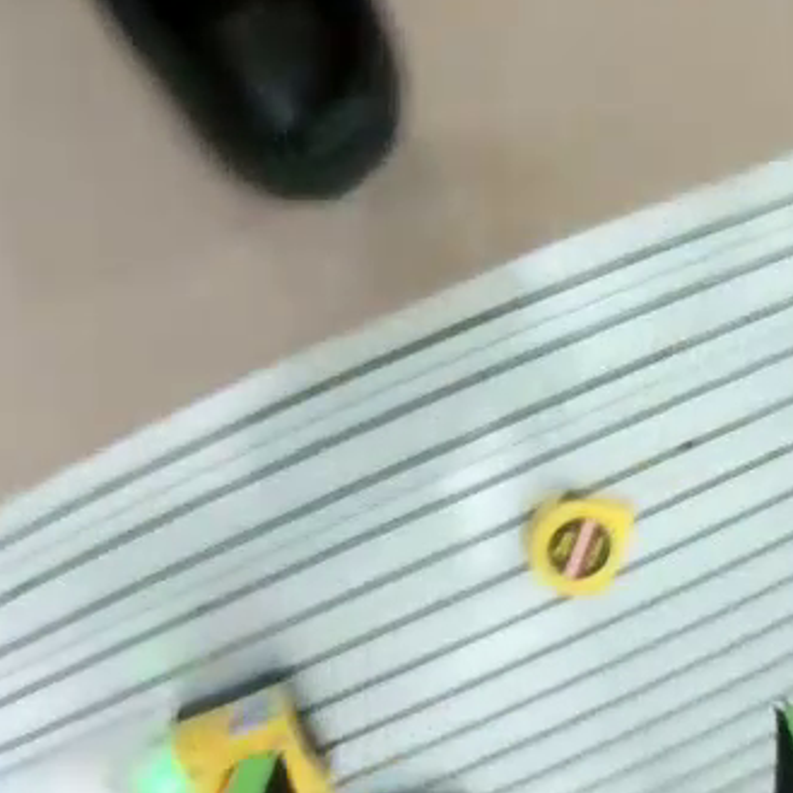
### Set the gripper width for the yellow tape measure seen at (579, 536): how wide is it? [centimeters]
About 5.7 centimeters

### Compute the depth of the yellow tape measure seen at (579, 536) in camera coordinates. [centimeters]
About 51.1 centimeters

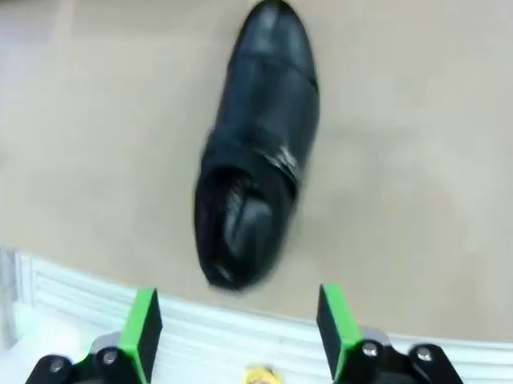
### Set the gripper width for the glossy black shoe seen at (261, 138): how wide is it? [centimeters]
About 8.2 centimeters

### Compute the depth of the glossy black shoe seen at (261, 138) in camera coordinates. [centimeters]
About 27.7 centimeters

